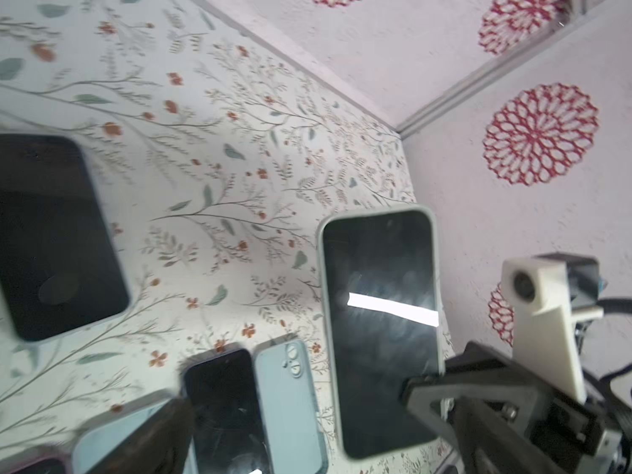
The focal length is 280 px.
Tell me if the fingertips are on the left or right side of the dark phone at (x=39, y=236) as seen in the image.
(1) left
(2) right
2
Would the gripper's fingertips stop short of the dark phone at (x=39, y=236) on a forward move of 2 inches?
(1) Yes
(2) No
1
